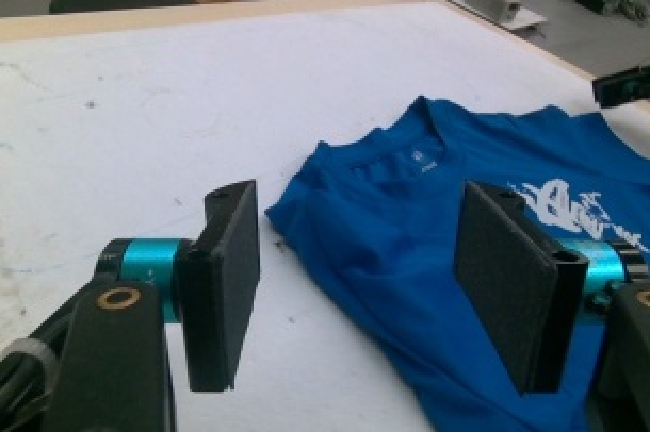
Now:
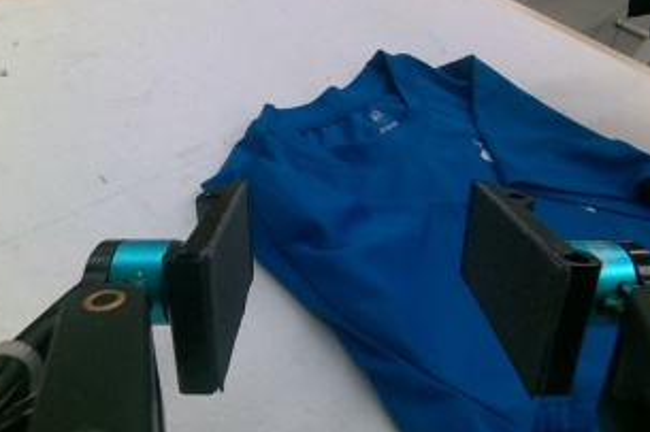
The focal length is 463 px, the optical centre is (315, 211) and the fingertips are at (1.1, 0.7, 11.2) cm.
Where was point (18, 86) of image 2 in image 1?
[103, 116]
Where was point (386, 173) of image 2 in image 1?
[427, 209]
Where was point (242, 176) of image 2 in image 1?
[304, 206]
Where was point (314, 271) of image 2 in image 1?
[368, 294]
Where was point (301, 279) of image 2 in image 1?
[355, 301]
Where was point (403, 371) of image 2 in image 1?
[445, 385]
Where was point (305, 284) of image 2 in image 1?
[359, 305]
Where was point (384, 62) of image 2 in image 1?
[425, 107]
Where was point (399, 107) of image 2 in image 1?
[438, 149]
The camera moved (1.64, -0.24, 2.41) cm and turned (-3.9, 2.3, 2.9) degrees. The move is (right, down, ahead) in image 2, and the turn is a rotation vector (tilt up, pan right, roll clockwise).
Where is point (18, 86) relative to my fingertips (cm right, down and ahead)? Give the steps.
Match in image 1: (103, 116)
Lens distortion: small
With the camera's turn undone = (103, 116) rotated by (3.9, -2.3, -2.9) degrees = (71, 92)
Shift in x = 71 - 18 = 53 px
Pixels from centre = 71 - 315 = -244 px
Depth = (focal length · move right - pixels from centre · move ahead) / shift = (463 · 1.64 - (-244) · 2.41) / 53 = (759.32 - (-588.04)) / 53 = 1347.36 / 53 = 25.4 cm
Right of the camera ≈ -16.5 cm
Down from the camera ≈ -7.0 cm
Offset = (right, down, depth) - fingertips = (-16.5, -7.0, 25.4) - (1.1, 0.7, 11.2) = (-17.6, -7.7, 14.2) cm
Between the fingers? no
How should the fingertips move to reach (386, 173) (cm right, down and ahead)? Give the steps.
Match in image 1: (427, 209)
Lens distortion: small
With the camera's turn undone = (427, 209) rotated by (3.9, -2.3, -2.9) degrees = (407, 172)
Shift in x = 407 - 386 = 21 px
Pixels from centre = 407 - 315 = 92 px
Depth = (focal length · move right - pixels from centre · move ahead) / shift = (463 · 1.64 - 92 · 2.41) / 21 = (759.32 - 221.72) / 21 = 537.6 / 21 = 25.6 cm
Right of the camera = (x - centre x) · depth / focal length = (386 - 315) · 25.6 / 463 = 3.9 cm
Down from the camera = (y - centre y) · depth / focal length = (173 - 211) · 25.6 / 463 = -2.1 cm
Offset = (right, down, depth) - fingertips = (3.9, -2.1, 25.6) - (1.1, 0.7, 11.2) = (2.8, -2.8, 14.4) cm
Between the fingers? no
